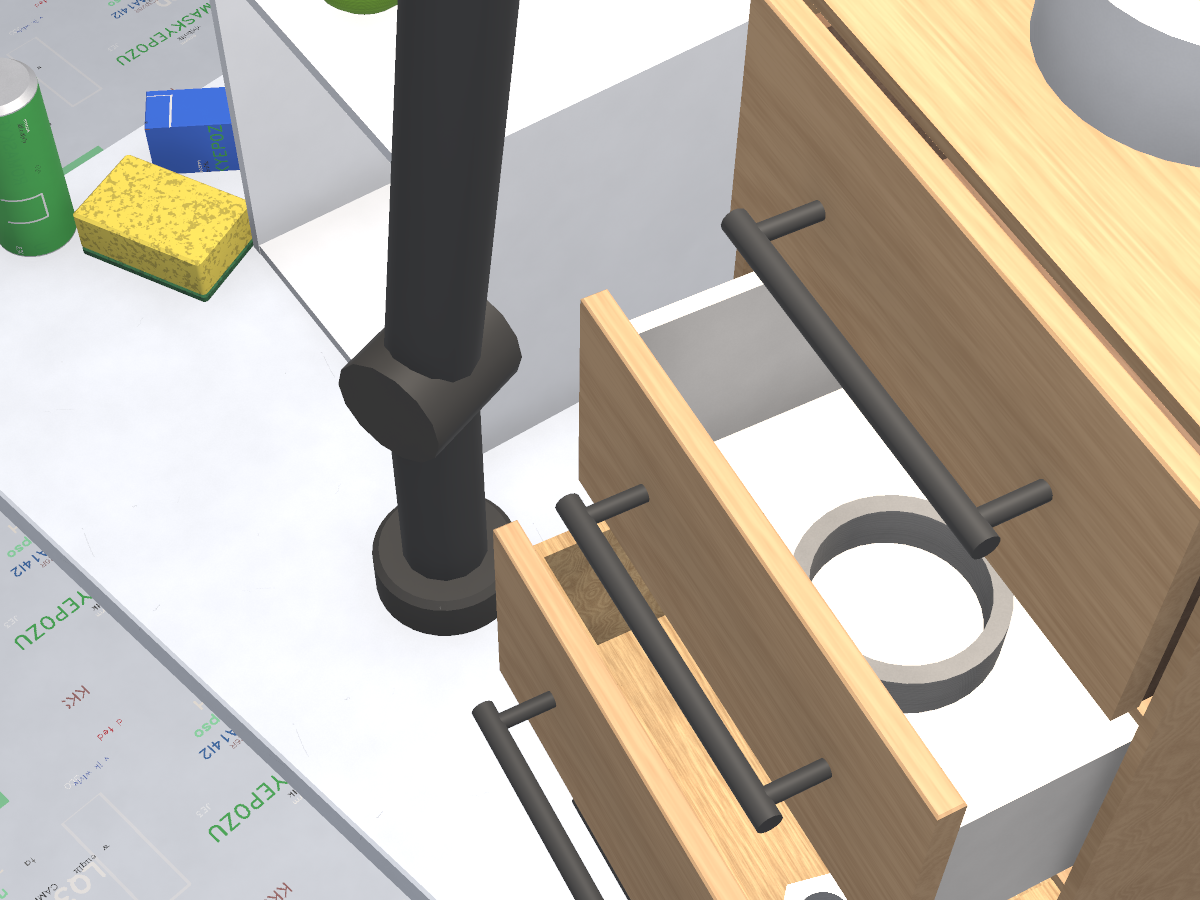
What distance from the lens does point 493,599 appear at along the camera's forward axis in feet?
3.751

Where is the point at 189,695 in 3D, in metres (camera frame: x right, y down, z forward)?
(-0.387, 0.231, 1.891)

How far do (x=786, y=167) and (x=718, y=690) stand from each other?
0.720ft

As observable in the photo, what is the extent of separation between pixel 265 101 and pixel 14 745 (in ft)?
2.806

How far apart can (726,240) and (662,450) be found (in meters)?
0.486

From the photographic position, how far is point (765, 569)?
2.353 ft

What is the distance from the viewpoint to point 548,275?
45.22 inches

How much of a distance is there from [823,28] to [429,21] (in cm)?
17.5

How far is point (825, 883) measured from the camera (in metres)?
0.895

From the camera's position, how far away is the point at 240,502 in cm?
121.3

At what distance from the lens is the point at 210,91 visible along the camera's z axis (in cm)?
136.1

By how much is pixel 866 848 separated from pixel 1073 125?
10.57 inches

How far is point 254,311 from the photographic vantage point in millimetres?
1304

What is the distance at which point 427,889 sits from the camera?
3.492ft

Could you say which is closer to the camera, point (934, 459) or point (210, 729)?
point (934, 459)

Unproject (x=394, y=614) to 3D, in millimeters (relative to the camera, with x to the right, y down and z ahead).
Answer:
(-118, 95, 1157)

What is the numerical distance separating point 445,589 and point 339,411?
175 millimetres

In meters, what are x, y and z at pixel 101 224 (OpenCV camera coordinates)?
(-0.322, -0.146, 1.297)

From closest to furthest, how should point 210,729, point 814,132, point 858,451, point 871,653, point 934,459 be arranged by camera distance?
point 934,459, point 814,132, point 871,653, point 858,451, point 210,729

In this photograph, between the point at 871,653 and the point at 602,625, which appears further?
the point at 602,625

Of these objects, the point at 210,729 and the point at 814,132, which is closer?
the point at 814,132

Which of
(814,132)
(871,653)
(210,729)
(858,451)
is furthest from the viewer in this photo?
(210,729)

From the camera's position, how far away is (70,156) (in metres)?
2.313
